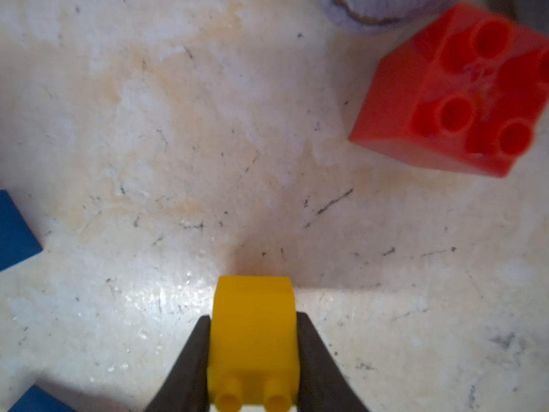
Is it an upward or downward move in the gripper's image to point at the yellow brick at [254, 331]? Up
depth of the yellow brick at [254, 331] About 3.2 inches
